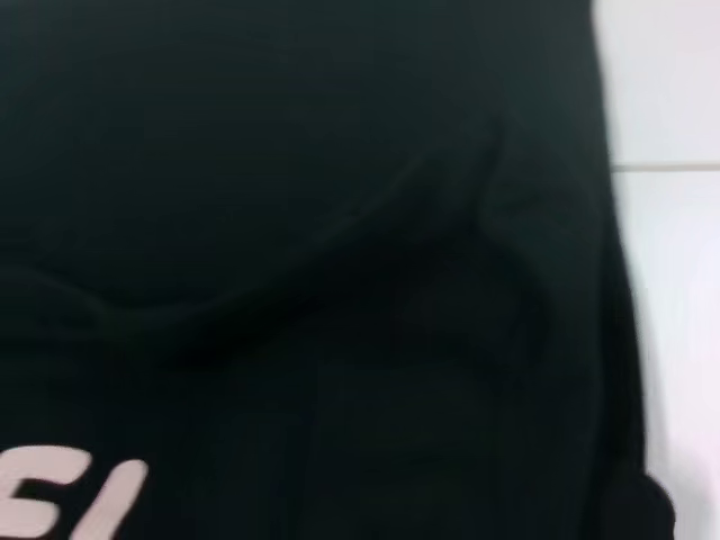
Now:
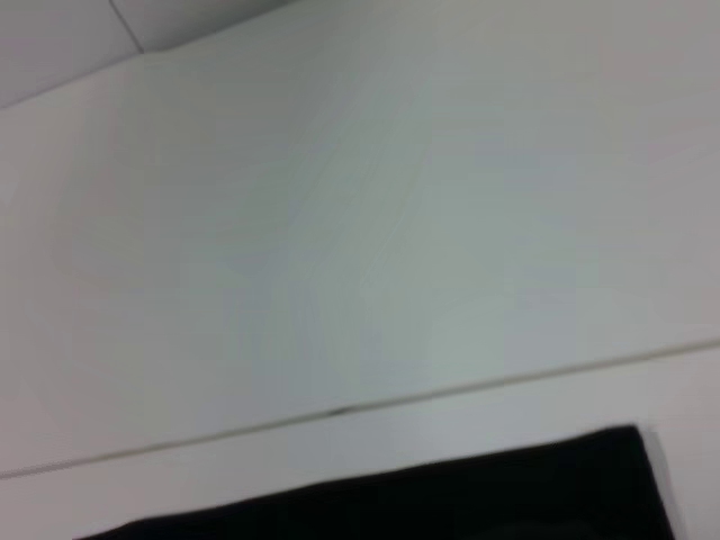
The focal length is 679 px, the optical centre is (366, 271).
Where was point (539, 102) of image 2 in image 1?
out of view
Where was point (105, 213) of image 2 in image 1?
out of view
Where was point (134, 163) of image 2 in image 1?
out of view
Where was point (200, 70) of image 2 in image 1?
out of view
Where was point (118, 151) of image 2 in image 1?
out of view
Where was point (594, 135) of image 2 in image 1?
out of view
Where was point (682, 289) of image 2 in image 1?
out of view
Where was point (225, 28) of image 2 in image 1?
out of view
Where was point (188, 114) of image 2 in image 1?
out of view
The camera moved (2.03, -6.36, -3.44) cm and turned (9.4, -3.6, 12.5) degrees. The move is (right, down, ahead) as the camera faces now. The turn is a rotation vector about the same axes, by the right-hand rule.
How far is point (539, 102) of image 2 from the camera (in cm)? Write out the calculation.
Same point in image 1: out of view, so can't triangulate
Depth by eye ≈ 46.8 cm
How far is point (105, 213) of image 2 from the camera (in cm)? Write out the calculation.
Same point in image 1: out of view, so can't triangulate
Depth by eye ≈ 59.5 cm
